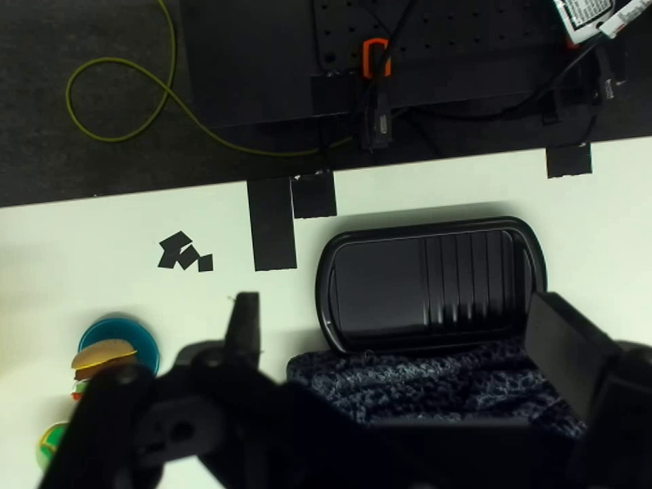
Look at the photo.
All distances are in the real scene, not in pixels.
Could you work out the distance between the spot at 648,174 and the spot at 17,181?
I'd say 149.6 cm.
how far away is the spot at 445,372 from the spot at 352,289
Somewhere around 13.8 cm.
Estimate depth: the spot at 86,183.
Its depth is about 140.3 cm.
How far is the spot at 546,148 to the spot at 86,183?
I get 124.9 cm.
